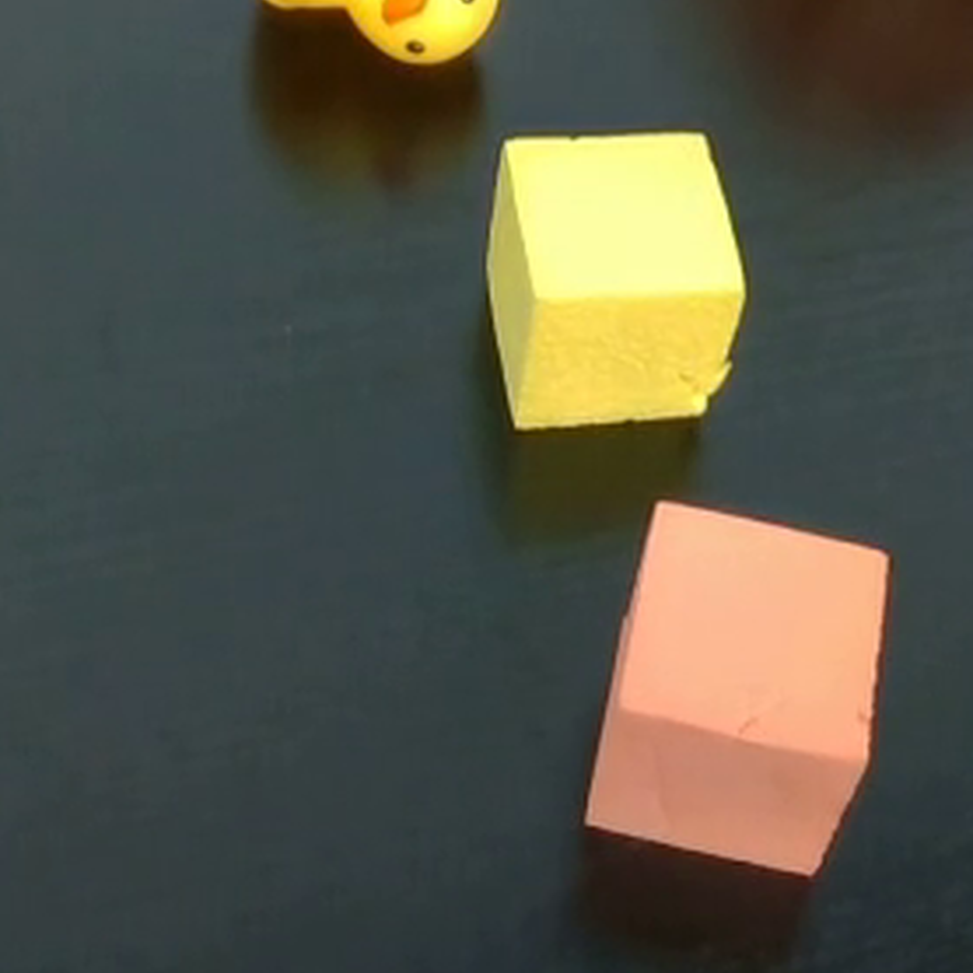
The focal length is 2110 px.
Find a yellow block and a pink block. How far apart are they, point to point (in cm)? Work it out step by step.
Yellow block: pixel (617, 278), depth ≈ 34.2 cm
Pink block: pixel (733, 750), depth ≈ 29.8 cm
Gap in the image plane ≈ 6.9 cm
Depth gap = 34.2 − 29.8 = 4.4 cm
Total distance = √(gap in the image plane² + depth gap²) = √(6.9² + 4.4²) = 8.2 cm
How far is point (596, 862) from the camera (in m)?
0.316
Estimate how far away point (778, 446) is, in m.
0.371
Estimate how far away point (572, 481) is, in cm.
35.9
